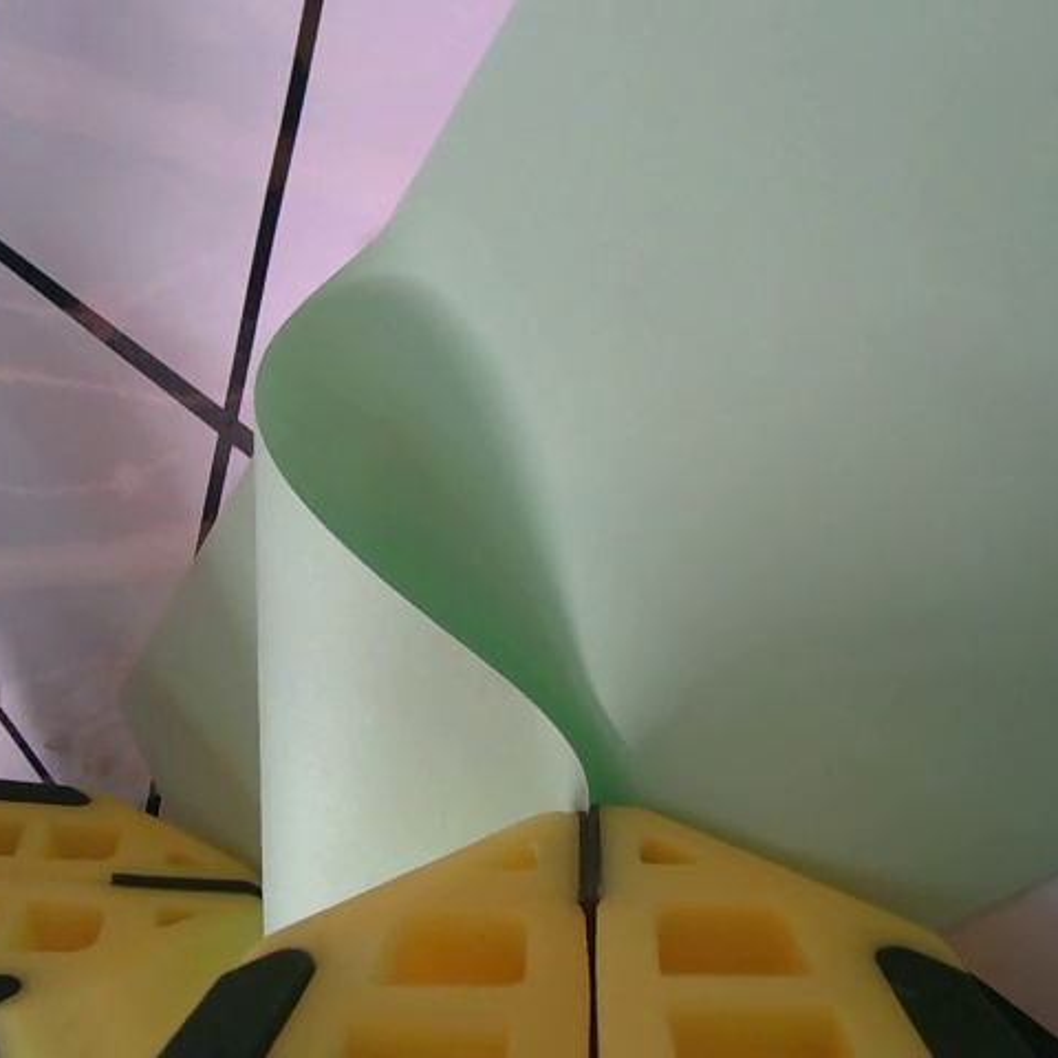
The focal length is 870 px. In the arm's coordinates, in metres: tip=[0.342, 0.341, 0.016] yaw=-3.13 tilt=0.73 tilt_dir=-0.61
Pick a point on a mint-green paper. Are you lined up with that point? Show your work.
Mint-green paper: at (790, 380)
Spot straight below the gripper: (612, 847)
Gap right in the image ≈ 0.022 m
Gap up in the image ≈ 0.049 m
Image right, in the arm's axes = (cos(yaw), sin(yaw)) = (cos(-3.13), sin(-3.13)) = (-1.000, -0.012)
Image up, in the arm's axes = (-sin(yaw), cos(yaw)) = (0.012, -1.000)
Move = gap right * image right + gap up * image up = 0.022 * (-1.000, -0.012) + 0.049 * (0.012, -1.000) = (-0.021, -0.049) m
Goal = tip + move = (0.342, 0.341) + (-0.021, -0.049) = (0.321, 0.292) m
Length of the move = sqrt((-0.021)^2 + (-0.049)^2) = 0.053 m
Lined up (within 0.02 m)? 0.053 >= 0.02, so no
